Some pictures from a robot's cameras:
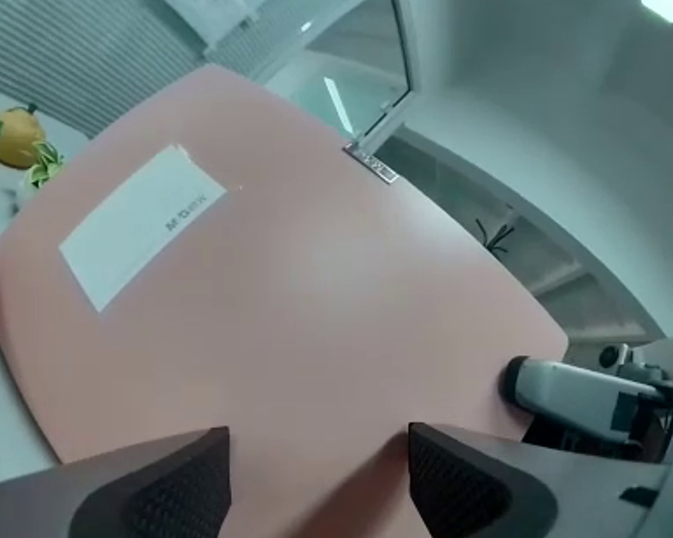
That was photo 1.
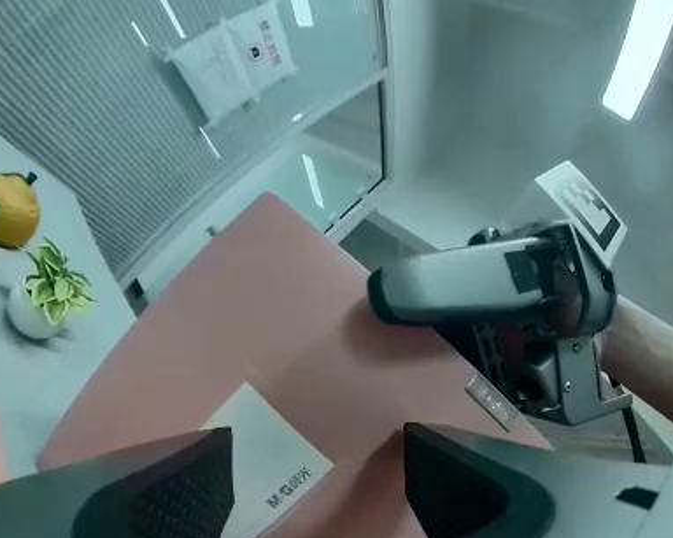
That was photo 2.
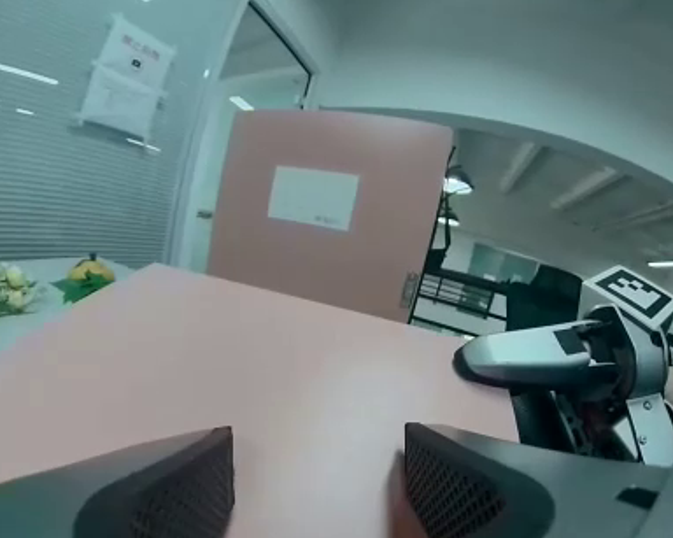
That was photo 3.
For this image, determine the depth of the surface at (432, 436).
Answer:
0.07 m
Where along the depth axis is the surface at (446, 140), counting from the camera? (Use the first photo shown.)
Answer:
1.92 m
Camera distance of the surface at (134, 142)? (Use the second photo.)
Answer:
0.78 m
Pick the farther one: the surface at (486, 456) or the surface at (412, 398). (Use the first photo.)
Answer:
The surface at (412, 398)
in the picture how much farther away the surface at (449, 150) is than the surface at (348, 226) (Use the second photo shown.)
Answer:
0.38 m
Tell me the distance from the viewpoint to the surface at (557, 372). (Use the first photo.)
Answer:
0.11 m
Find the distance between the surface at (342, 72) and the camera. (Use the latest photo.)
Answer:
2.11 m
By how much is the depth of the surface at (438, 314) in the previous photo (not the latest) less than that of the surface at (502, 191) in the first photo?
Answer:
1.68 m
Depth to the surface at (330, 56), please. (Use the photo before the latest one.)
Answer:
1.15 m
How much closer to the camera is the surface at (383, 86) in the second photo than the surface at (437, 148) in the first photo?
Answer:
0.44 m
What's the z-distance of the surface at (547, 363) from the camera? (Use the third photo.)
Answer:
0.12 m
